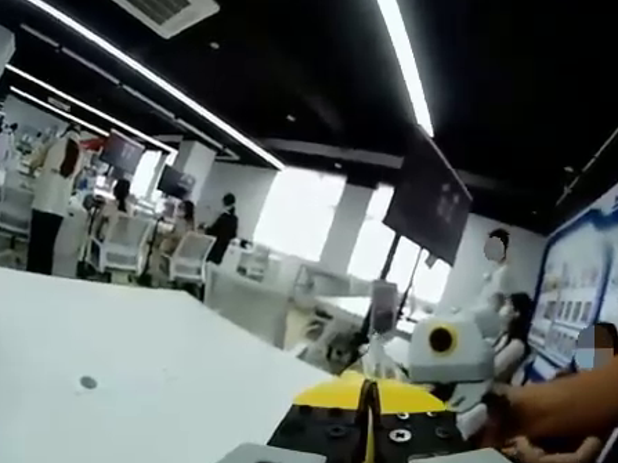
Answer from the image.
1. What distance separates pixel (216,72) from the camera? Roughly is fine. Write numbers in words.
three hundred twenty centimetres
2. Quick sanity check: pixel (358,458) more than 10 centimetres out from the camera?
nope
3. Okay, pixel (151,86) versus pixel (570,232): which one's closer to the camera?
pixel (570,232)
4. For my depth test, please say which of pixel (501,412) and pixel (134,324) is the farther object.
pixel (134,324)
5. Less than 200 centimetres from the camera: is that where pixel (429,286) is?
nope
